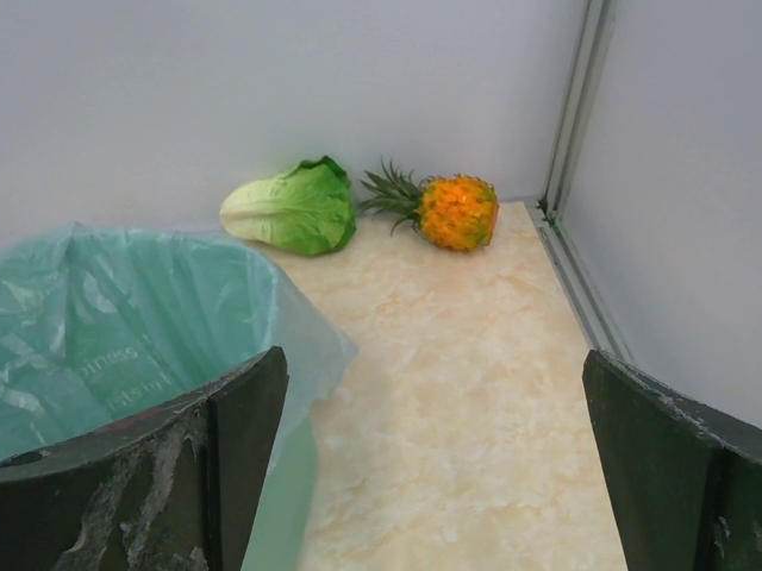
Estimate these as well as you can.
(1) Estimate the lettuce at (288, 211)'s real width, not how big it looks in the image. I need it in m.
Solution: The lettuce at (288, 211) is approximately 0.106 metres in width.
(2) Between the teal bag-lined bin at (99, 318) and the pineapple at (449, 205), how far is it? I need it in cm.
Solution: The pineapple at (449, 205) and the teal bag-lined bin at (99, 318) are 40.7 centimetres apart.
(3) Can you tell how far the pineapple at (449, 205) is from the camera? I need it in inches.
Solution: In this image, the depth of the pineapple at (449, 205) is roughly 26.1 inches.
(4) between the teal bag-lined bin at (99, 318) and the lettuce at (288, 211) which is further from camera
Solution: Between the teal bag-lined bin at (99, 318) and the lettuce at (288, 211), the object deeper in the scene is the lettuce.
